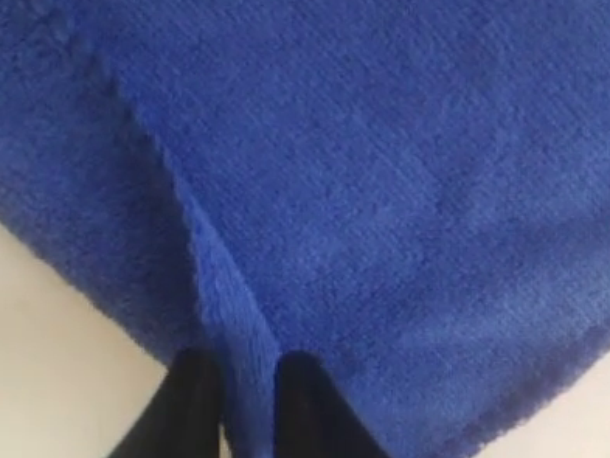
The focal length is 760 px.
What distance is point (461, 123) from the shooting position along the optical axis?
128 millimetres

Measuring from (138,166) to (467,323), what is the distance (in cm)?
6.4

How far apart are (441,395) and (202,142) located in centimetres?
6.5

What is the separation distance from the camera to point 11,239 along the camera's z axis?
0.133 metres

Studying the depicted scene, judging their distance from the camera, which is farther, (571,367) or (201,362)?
(571,367)

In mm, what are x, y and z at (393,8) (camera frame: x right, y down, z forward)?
(14, -35, 121)

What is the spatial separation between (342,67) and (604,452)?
91 millimetres

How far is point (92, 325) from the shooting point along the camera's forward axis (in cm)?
13.9

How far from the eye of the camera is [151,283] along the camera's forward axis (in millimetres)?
133

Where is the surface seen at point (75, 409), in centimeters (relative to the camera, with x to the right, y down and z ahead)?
(-4.4, 3.5, 14.6)

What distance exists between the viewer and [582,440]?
0.153 meters

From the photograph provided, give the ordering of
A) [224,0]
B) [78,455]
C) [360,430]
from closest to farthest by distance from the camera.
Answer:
[360,430] < [224,0] < [78,455]

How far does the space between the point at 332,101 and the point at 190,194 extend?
0.028m

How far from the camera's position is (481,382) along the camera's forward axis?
0.146m

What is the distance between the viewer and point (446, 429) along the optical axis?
14.9cm

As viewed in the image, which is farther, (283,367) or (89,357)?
(89,357)

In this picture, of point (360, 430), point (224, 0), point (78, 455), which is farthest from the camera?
point (78, 455)

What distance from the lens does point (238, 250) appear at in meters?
0.131

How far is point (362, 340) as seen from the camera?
0.458 ft

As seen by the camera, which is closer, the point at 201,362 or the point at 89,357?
the point at 201,362

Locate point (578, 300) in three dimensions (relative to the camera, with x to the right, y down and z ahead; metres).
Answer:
(0.048, 0.012, 0.140)

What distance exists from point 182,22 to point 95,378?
0.225ft
